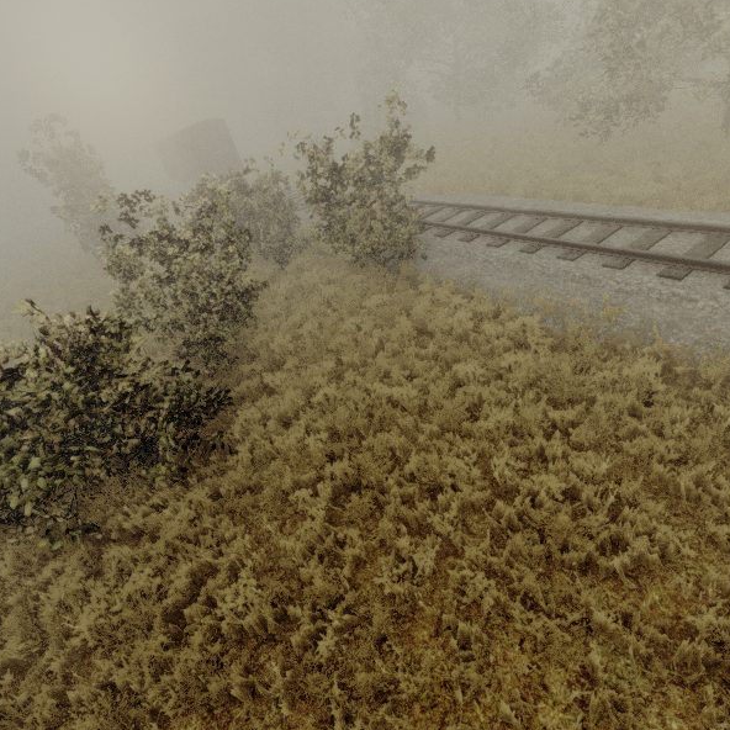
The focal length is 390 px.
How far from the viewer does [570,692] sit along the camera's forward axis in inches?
150

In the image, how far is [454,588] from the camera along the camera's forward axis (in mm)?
4785

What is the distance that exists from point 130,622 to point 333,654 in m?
2.65

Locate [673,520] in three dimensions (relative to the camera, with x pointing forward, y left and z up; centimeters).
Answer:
(445, -347, -175)

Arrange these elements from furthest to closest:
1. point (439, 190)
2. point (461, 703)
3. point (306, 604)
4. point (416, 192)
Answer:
point (416, 192) > point (439, 190) > point (306, 604) > point (461, 703)

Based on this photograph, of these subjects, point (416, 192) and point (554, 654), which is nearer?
point (554, 654)

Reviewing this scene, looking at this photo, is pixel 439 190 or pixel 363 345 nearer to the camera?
pixel 363 345

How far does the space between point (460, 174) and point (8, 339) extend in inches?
831

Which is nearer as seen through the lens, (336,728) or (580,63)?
(336,728)

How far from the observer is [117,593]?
5944 millimetres

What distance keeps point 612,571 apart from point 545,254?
7.13 m

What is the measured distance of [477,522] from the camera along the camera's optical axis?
5359 millimetres

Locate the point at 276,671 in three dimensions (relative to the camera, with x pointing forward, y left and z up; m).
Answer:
(4.30, 0.95, -3.28)

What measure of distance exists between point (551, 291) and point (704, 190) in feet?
21.4

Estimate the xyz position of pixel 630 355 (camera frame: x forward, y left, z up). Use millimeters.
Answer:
(6028, -4070, 149)

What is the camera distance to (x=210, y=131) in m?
29.8

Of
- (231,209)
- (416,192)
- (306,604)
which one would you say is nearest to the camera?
(306,604)

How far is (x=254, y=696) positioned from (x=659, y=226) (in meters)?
11.3

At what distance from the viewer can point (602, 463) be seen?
5279 mm

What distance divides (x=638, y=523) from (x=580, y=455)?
112cm

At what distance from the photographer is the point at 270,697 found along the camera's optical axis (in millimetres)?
4226
